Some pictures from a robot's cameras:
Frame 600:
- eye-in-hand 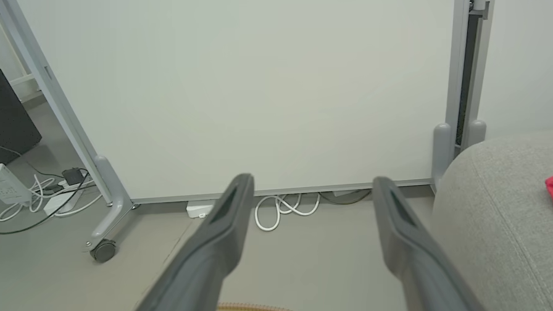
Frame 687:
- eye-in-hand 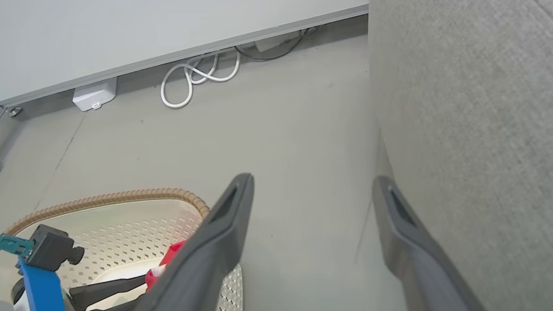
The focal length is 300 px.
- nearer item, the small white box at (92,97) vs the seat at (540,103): The seat
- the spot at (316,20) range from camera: 0.635 m
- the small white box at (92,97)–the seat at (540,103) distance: 0.873 m
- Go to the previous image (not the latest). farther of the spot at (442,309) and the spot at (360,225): The spot at (360,225)
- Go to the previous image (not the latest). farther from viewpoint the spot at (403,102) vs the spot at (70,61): The spot at (70,61)
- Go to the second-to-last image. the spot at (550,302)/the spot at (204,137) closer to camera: The spot at (550,302)
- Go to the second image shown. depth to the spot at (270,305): 0.387 m
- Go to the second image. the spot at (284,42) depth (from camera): 0.728 m
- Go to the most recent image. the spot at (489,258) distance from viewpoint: 0.116 m
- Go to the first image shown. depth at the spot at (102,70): 0.785 m
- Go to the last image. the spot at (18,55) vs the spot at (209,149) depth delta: 0.092 m
